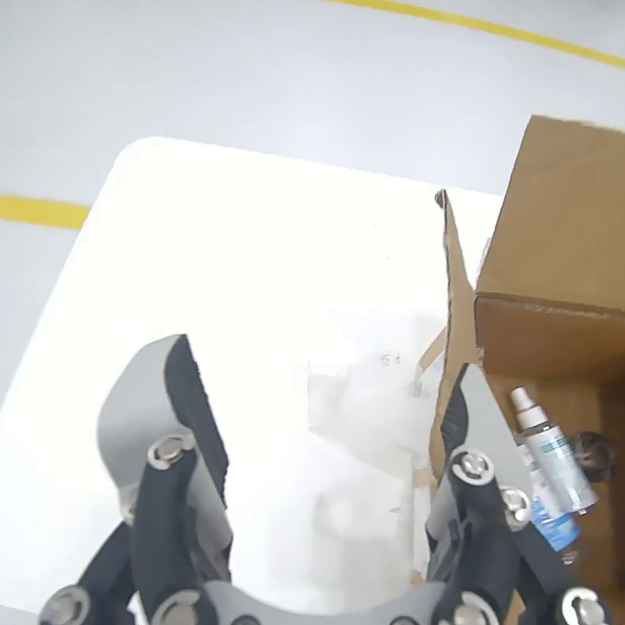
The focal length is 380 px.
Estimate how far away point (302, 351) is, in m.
0.44
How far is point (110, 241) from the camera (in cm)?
46.5
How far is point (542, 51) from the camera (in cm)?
172.1
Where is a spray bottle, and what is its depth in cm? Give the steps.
Location: (548, 453)
Endpoints: (517, 387), (582, 513)
Size in pixels = sqrt((582 - 517)**2 + (513 - 387)**2) = 142 px
True size ~ 13.8 cm
Distance = focal length * true size / size in pixels = 380 * 13.8 / 142 = 36.9 cm
